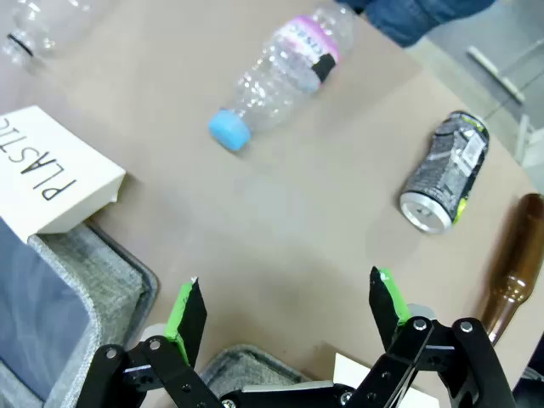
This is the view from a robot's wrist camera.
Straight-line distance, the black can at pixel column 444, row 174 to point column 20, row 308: 397 mm.
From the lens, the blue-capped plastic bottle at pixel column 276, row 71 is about 264 mm away.
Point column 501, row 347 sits 271 mm from the camera.
